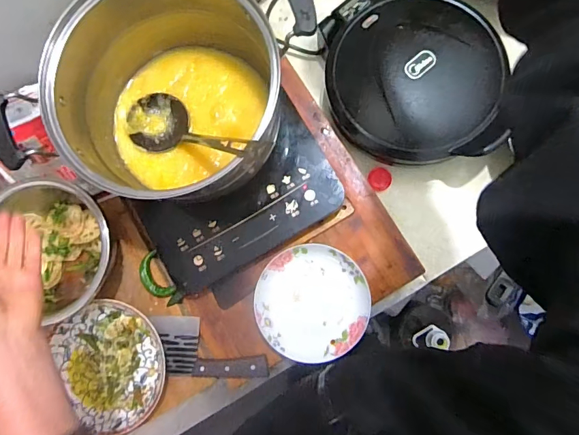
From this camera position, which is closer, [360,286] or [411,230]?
[360,286]

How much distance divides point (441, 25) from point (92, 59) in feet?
1.67

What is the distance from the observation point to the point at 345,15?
26.54 inches

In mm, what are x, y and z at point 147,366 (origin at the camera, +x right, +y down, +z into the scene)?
(-224, 235, 652)

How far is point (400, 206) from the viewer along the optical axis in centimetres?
70.8

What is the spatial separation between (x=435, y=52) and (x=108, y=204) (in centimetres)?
58.5

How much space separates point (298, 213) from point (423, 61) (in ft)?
0.97

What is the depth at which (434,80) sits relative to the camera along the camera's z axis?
0.62m

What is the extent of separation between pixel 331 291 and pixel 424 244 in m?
0.18

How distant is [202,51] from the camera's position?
25.79 inches

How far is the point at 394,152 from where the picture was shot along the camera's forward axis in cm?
66.5

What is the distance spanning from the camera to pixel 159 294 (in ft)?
2.20

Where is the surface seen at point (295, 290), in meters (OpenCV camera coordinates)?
(0.010, 0.115, 0.656)

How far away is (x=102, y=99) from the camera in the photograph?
0.61 meters

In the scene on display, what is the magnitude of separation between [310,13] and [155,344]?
1.718 feet

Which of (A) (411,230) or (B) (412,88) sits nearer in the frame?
(B) (412,88)

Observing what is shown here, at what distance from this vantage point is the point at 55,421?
0.40m

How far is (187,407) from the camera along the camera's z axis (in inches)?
27.48

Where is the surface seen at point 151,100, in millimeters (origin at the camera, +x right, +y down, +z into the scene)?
(-217, -184, 650)

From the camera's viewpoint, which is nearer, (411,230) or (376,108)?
(376,108)

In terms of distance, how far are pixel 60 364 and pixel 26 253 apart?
287mm
